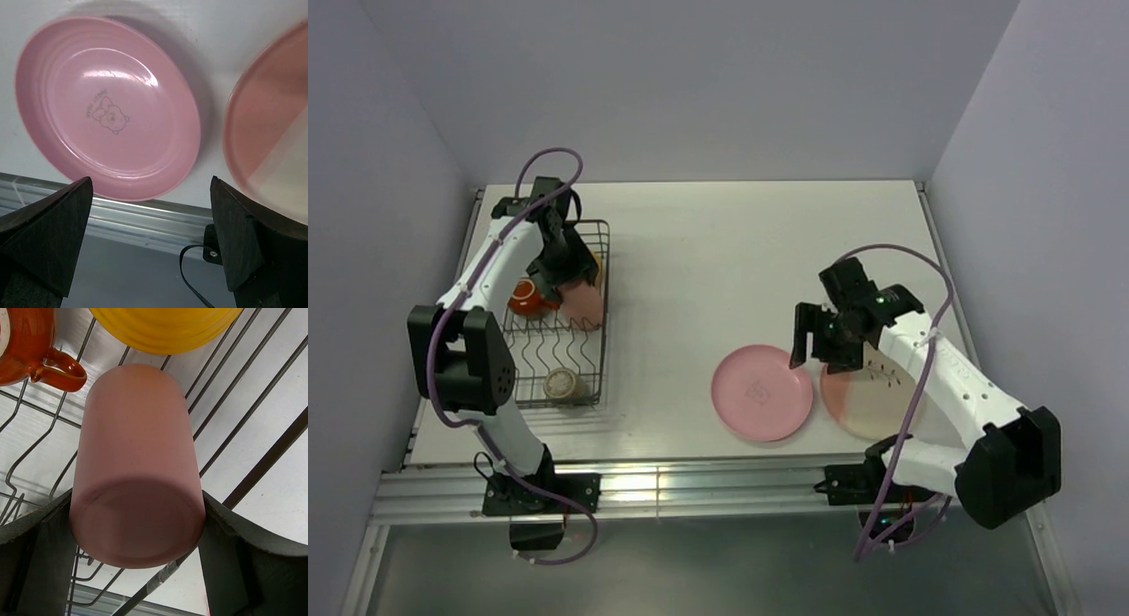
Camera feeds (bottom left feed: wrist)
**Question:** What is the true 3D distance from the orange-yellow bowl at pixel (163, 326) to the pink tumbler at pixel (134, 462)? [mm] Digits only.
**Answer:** 107

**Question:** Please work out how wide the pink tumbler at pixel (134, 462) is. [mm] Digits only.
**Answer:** 57

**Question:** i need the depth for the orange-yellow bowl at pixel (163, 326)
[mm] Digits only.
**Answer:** 159

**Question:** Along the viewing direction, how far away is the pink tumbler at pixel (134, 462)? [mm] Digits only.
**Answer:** 100

